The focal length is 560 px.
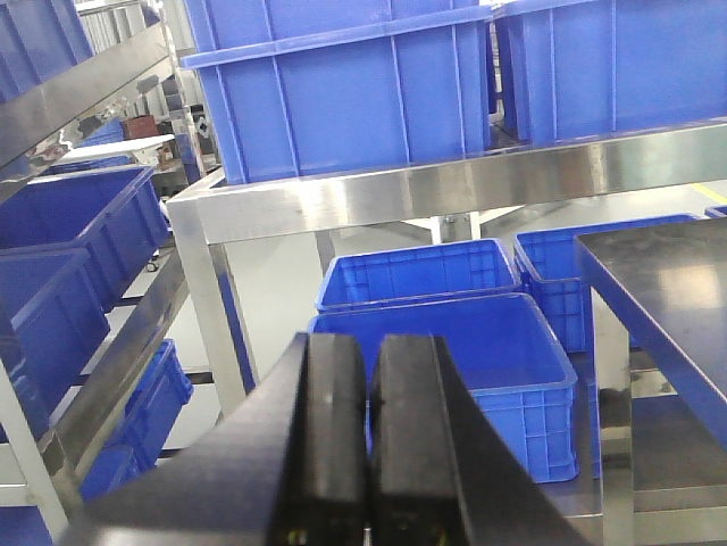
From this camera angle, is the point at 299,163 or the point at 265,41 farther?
the point at 299,163

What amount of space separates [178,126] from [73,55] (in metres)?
0.322

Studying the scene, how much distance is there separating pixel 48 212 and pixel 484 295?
1028 mm

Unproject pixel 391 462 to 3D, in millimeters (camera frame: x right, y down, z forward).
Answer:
(6, 30, 78)

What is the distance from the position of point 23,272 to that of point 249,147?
568 mm

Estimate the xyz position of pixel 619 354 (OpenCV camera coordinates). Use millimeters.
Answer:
(293, 115, 615)

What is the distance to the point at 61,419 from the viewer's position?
2.625 feet

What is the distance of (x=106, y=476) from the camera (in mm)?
1022

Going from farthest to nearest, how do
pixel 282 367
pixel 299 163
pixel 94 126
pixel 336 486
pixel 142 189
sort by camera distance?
pixel 142 189 → pixel 94 126 → pixel 299 163 → pixel 282 367 → pixel 336 486

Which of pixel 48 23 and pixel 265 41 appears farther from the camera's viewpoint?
pixel 48 23

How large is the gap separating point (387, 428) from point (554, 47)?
0.628m

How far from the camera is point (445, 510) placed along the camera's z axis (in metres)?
0.070

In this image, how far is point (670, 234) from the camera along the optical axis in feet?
1.919

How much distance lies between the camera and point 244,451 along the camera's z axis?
0.245 ft

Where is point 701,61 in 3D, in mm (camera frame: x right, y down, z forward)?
(383, -204, 616)

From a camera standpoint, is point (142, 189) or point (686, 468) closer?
point (686, 468)

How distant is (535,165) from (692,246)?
168 millimetres

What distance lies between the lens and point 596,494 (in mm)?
789

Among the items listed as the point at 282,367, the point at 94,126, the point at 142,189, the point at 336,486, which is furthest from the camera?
the point at 142,189

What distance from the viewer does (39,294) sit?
861 mm

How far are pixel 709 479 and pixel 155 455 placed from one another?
3.343 feet

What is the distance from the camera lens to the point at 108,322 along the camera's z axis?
3.478ft

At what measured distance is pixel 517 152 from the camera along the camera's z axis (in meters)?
0.595
